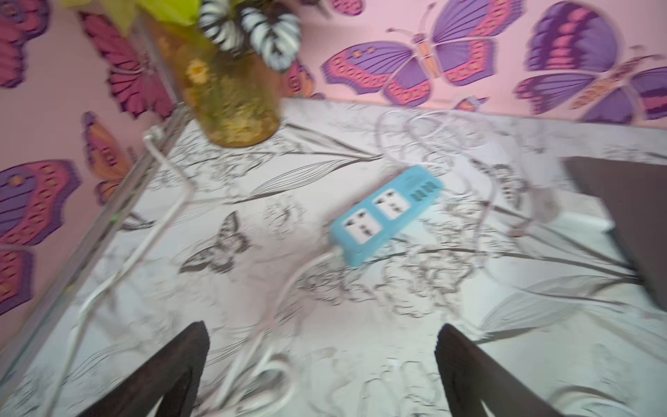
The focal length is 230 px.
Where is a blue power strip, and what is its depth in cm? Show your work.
Location: (376, 219)
Endpoints: (371, 195), (400, 229)
Apparent span = sqrt((400 - 371)**2 + (229 - 195)**2) = 45 px
Physical span ~ 5.2 cm
Depth = focal length * physical span / apparent span = 230 * 5.2 / 45 = 26.6 cm
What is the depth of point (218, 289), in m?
0.254
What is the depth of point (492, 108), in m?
0.463
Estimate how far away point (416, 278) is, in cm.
26.4
